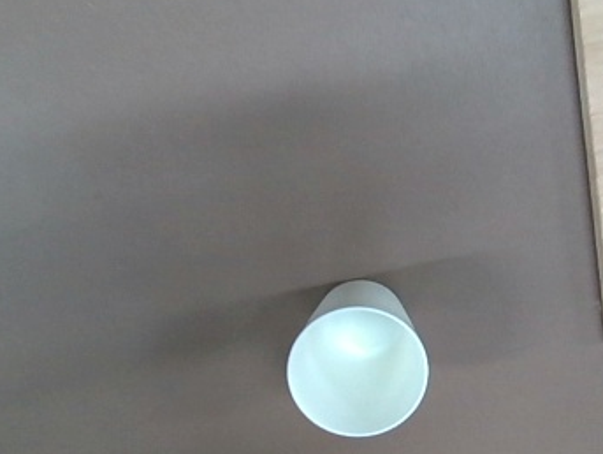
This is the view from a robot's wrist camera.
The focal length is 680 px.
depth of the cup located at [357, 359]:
438 mm
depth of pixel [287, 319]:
445 mm
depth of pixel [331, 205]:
425 mm
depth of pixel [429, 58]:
399 mm
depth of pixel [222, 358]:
456 mm
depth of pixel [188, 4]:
408 mm
